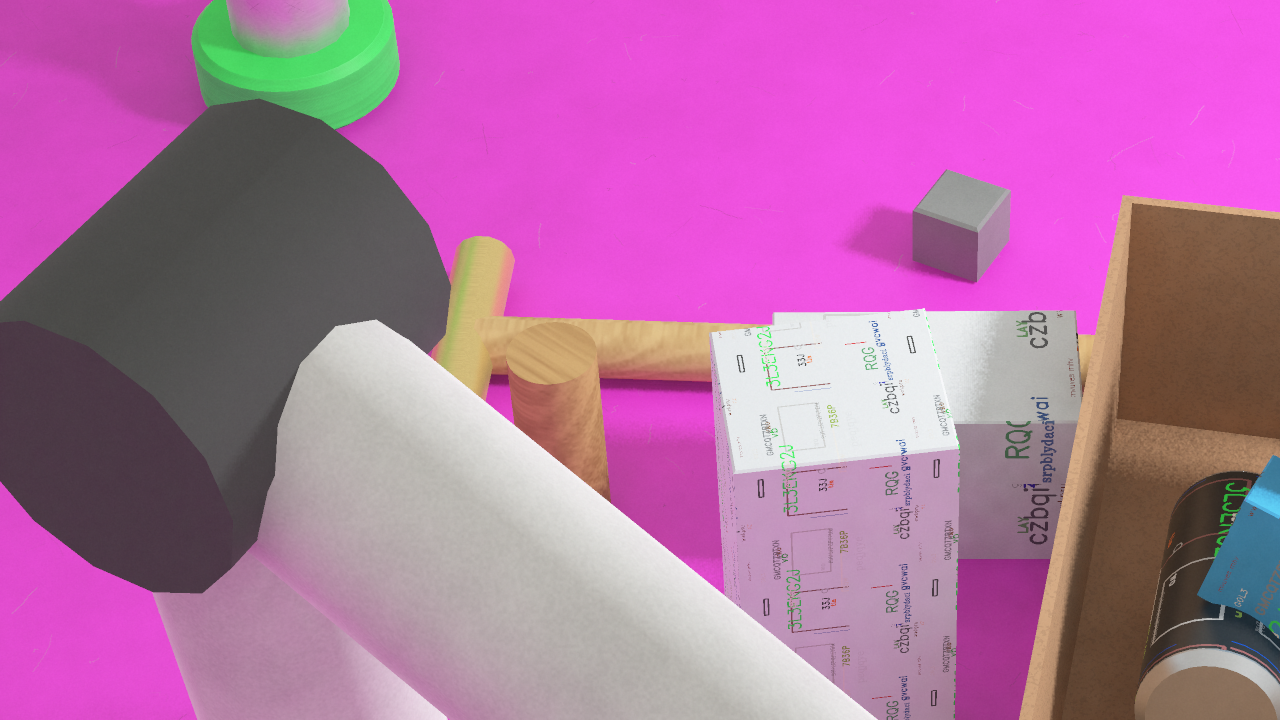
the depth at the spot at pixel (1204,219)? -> Approximately 115.8 cm
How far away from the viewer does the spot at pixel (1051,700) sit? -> Approximately 106.0 cm
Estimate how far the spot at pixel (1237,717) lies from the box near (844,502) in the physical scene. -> Approximately 16.5 cm
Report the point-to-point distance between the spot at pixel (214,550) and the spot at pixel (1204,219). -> Approximately 73.8 cm
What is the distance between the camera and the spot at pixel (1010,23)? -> Approximately 144.4 cm
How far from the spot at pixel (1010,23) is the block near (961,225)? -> Approximately 18.7 cm
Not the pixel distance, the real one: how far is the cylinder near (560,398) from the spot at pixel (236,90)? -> Approximately 31.6 cm
